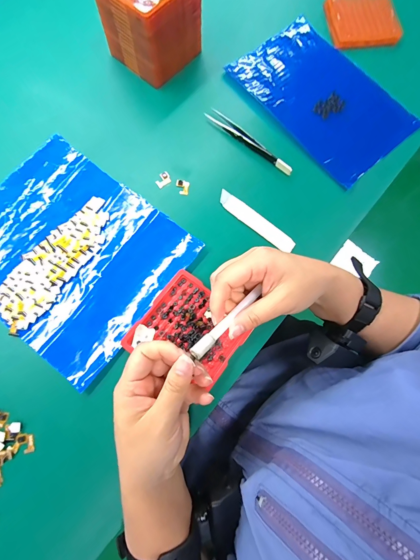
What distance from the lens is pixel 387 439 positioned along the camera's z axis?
180 mm

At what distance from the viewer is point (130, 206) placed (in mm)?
325

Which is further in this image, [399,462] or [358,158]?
[358,158]

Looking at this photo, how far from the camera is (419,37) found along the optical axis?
104.4 cm

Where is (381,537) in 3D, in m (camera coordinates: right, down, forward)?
(0.108, 0.161, 0.155)

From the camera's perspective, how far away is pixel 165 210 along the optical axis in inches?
12.78

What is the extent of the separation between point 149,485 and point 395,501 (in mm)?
172

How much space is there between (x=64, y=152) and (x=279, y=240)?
270mm

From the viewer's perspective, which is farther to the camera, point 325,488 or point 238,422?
point 238,422

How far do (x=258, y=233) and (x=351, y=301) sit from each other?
0.123 m

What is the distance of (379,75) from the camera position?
4.210ft

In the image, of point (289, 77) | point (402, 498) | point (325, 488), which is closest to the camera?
point (402, 498)

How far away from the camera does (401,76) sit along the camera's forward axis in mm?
1218

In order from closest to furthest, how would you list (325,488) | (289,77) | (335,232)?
(325,488) < (335,232) < (289,77)

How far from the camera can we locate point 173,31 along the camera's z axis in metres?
0.340

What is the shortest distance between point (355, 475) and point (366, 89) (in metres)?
0.442

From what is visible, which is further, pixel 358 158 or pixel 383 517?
pixel 358 158

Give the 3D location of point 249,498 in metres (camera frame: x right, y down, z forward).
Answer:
(0.033, 0.181, 0.212)

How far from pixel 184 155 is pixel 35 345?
26.8cm

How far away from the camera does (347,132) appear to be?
356mm

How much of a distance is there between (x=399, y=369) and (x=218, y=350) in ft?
0.553

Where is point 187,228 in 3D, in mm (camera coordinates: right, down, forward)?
(-24, -56, 319)

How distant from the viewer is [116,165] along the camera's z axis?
1.118 feet
